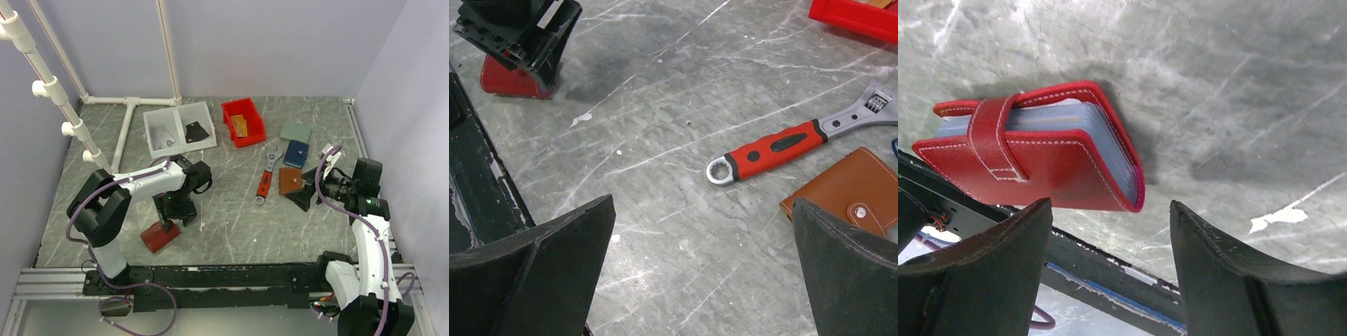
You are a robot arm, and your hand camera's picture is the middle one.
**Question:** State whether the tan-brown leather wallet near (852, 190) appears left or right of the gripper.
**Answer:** right

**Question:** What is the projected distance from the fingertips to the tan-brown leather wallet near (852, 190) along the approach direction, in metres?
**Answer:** around 0.089 metres

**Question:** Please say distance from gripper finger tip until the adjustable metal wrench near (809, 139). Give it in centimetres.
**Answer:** around 21.1 centimetres

